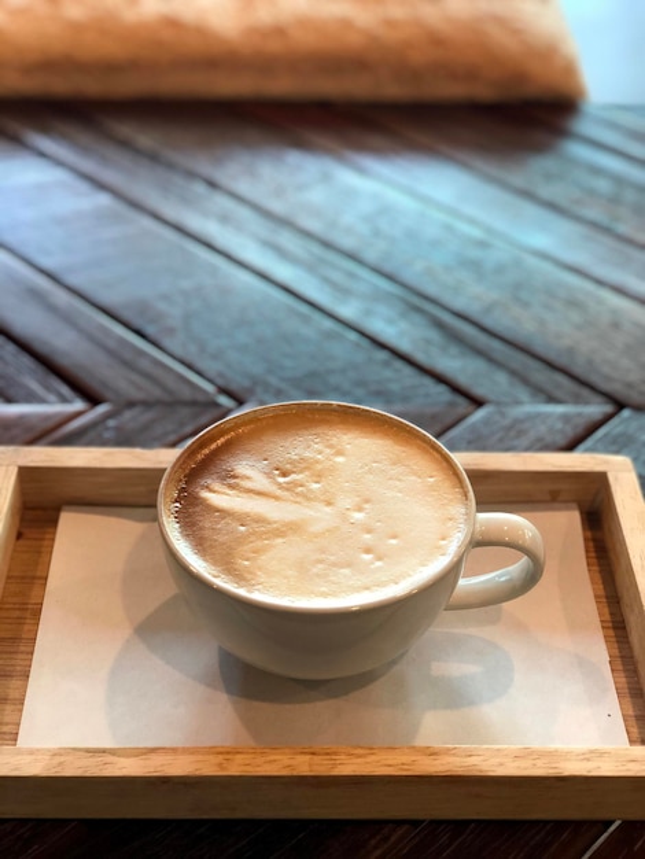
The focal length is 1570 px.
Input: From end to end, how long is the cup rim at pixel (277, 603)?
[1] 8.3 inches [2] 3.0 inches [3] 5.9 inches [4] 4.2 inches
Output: 4
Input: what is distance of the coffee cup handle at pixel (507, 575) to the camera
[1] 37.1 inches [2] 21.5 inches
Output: 2
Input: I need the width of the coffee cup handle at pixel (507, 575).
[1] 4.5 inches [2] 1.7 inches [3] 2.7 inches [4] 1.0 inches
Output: 4
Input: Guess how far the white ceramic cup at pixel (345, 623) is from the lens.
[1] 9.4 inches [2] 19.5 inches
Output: 2
